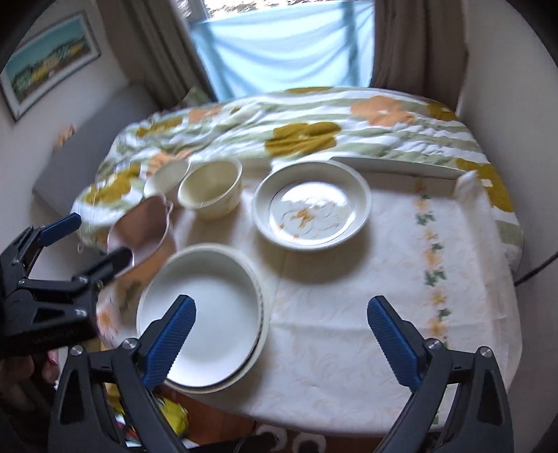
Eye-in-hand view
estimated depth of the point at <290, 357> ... 21 centimetres.
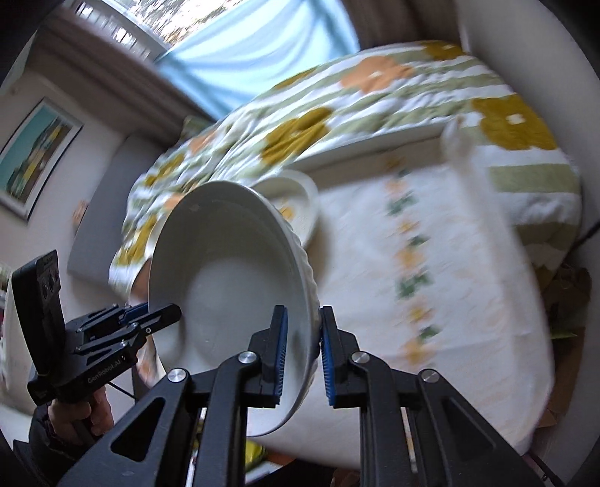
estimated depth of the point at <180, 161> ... 108 centimetres.
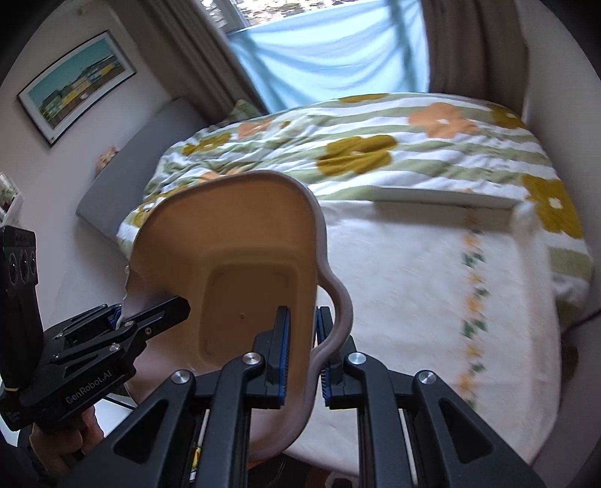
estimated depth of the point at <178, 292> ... 16 centimetres.
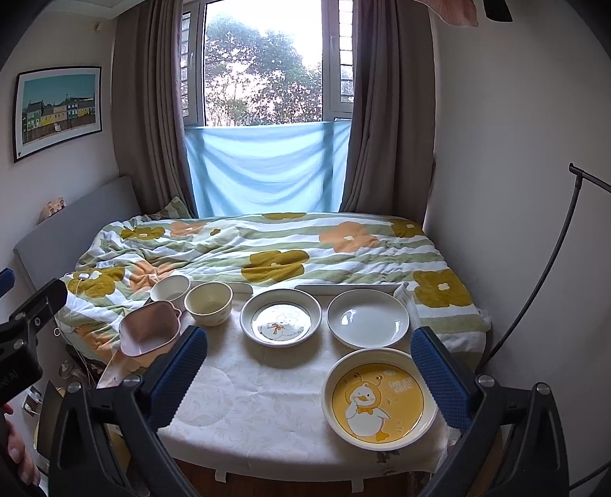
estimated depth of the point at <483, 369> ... 70 centimetres.
